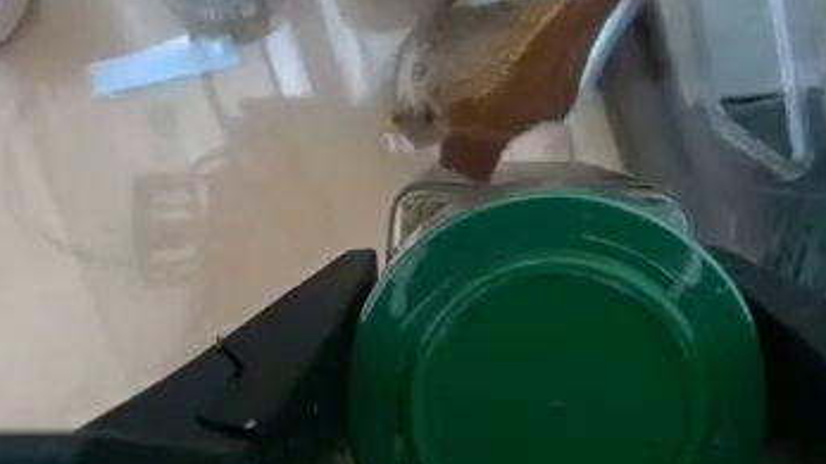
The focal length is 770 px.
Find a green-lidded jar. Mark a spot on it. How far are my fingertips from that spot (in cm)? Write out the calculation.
Where the fingertips would meet: at (531, 276), depth ≈ 10.9 cm
Green-lidded jar: at (560, 372), depth ≈ 7.4 cm
Ahead = object depth - fingertip depth = 7.4 - 10.9 = -3.5 cm
Right of the fingertips ≈ -0.1 cm
Down from the fingertips ≈ 0.3 cm
Distance = √(ahead² + right² + down²) = √((-3.5)² + (-0.1)² + 0.3²) = 3.5 cm
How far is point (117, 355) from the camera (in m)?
0.207
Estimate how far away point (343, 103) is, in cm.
22.1
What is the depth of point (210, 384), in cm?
6.6
